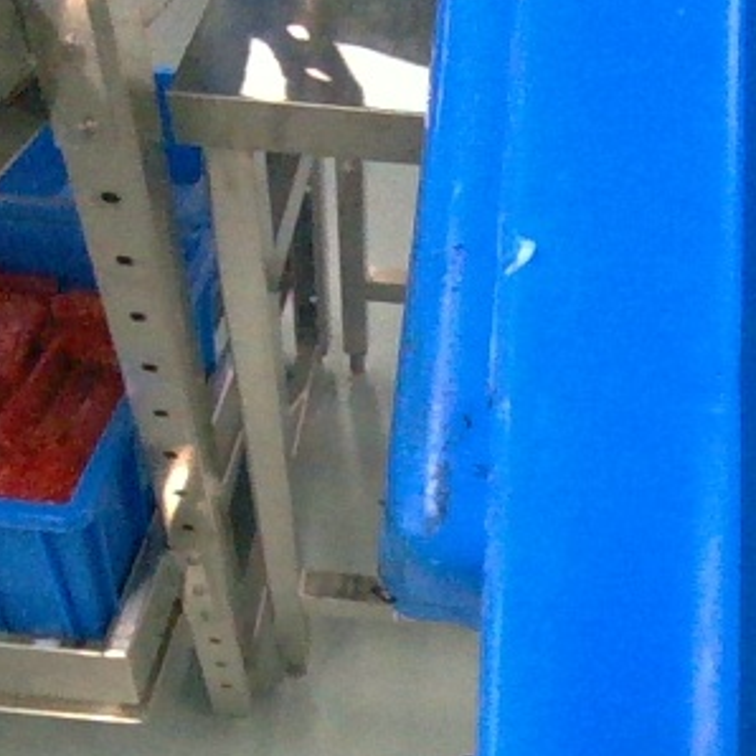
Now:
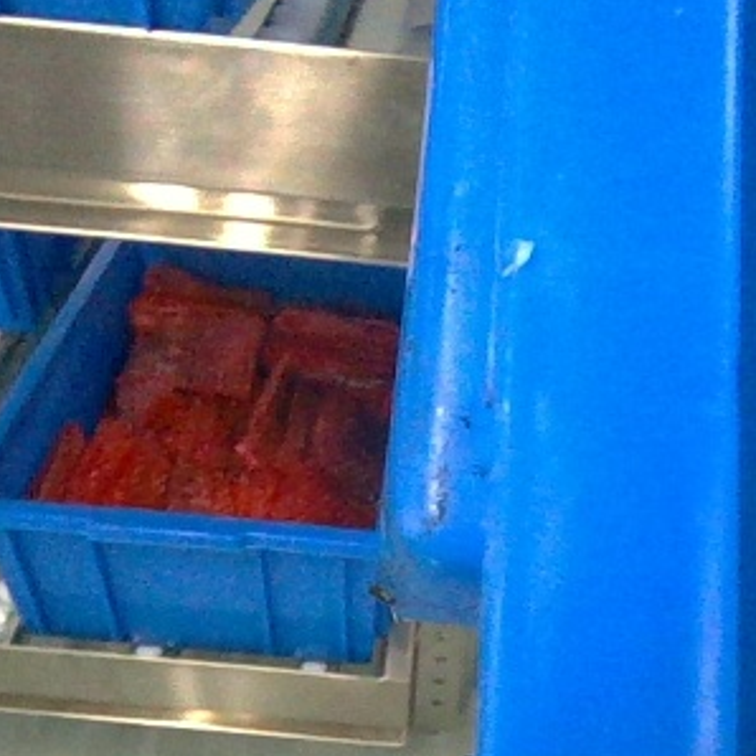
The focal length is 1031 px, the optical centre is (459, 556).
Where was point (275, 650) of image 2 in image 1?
[8, 626]
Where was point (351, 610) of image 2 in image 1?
[71, 586]
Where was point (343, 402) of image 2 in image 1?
[114, 384]
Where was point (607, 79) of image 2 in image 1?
moved
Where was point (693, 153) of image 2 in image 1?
on the gripper
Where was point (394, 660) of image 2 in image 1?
[123, 636]
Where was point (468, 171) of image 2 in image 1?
on the gripper
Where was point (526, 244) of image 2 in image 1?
moved
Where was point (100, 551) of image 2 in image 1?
out of view
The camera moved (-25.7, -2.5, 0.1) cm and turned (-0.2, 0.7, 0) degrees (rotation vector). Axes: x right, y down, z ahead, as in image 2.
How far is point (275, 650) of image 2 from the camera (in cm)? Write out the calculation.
In image 1: (8, 626)
Lens distortion: small
With the camera's turn undone = (8, 626) rotated by (0.2, -0.7, 0) degrees = (-7, 623)
Disparity in x = -7 - 275 = -282 px
Pixels from centre = -7 - 459 = -466 px
Depth = (focal length * move right - pixels from centre * move ahead) / disparity = (1031 * (-25.7) - (-466) * 0.1) / (-282) = (-26496.7 - (-46.6)) / (-282) = -26450.1 / (-282) = 93.8 cm
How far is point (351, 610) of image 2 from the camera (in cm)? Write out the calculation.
In image 1: (71, 586)
Lens distortion: small
With the camera's turn undone = (71, 586) rotated by (0.2, -0.7, 0) degrees = (57, 583)
Disparity in x = 57 - 351 = -294 px
Pixels from centre = 57 - 459 = -402 px
Depth = (focal length * move right - pixels from centre * move ahead) / disparity = (1031 * (-25.7) - (-402) * 0.1) / (-294) = (-26496.7 - (-40.2)) / (-294) = -26456.5 / (-294) = 90.0 cm
